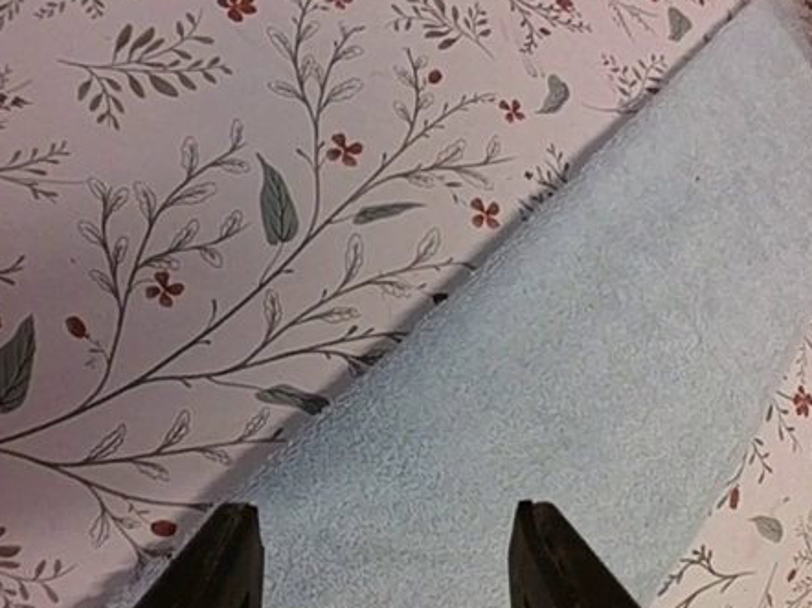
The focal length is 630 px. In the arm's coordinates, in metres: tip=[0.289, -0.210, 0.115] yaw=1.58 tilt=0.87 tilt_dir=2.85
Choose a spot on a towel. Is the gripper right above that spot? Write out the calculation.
Towel: pixel (601, 370)
Spot straight below the gripper: (278, 491)
Gap right in the picture ≈ 0.132 m
Gap up in the picture ≈ 0.044 m
Picture right, in the arm's axes = (cos(yaw), sin(yaw)) = (cos(1.58), sin(1.58)) = (-0.009, 1.000)
Picture up, in the arm's axes = (-sin(yaw), cos(yaw)) = (-1.000, -0.009)
Move = gap right × picture right + gap up × picture up = 0.132 × (-0.009, 1.000) + 0.044 × (-1.000, -0.009) = (-0.045, 0.132) m
New position = tip + move = (0.289, -0.210) + (-0.045, 0.132) = (0.244, -0.078) m
Distance to move = √((-0.045)² + 0.132²) = 0.139 m
Lined up (within 0.02 m)? 0.139 ≥ 0.02, so no
